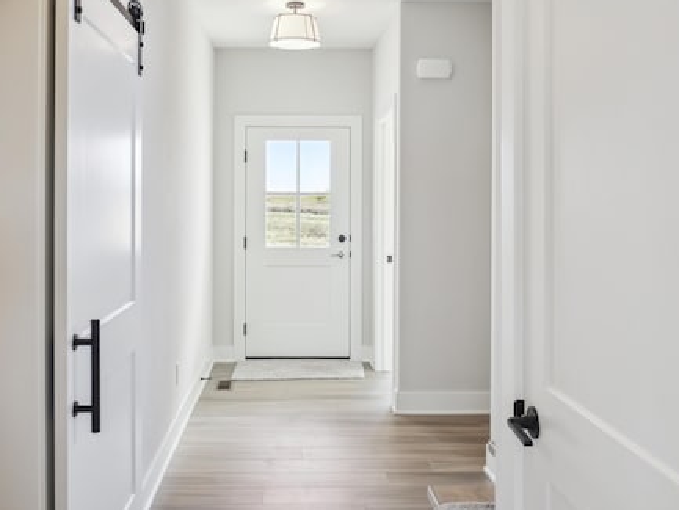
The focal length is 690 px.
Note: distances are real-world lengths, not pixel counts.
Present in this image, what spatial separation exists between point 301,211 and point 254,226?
43 centimetres

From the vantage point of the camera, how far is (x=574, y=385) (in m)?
1.31

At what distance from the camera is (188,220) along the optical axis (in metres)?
4.44

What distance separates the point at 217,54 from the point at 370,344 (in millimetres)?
2830

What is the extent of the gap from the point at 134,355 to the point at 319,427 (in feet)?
6.52

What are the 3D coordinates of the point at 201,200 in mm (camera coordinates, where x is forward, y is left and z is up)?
(5145, 1036, 412)

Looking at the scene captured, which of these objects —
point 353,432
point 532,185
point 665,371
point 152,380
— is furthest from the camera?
point 353,432

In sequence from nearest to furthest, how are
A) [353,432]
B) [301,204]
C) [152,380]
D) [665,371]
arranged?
1. [665,371]
2. [152,380]
3. [353,432]
4. [301,204]

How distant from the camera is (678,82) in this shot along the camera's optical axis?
38.0 inches

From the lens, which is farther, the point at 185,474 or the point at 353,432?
the point at 353,432

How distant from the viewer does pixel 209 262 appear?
223 inches

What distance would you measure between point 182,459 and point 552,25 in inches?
118

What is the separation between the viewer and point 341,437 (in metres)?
4.02

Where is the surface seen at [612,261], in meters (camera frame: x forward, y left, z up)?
(1.16, -0.44, -0.01)

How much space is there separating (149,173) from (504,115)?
1.92 m

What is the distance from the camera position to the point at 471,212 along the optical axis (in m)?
4.60

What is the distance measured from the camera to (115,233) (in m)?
2.15

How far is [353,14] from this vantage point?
15.7 feet

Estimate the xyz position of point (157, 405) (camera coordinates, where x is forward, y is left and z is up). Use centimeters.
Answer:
(334, 88, -73)

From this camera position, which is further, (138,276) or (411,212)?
(411,212)

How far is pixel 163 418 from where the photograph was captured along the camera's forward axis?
3.51 metres

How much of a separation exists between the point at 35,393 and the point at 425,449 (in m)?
2.65

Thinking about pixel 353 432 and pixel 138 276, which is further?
pixel 353 432
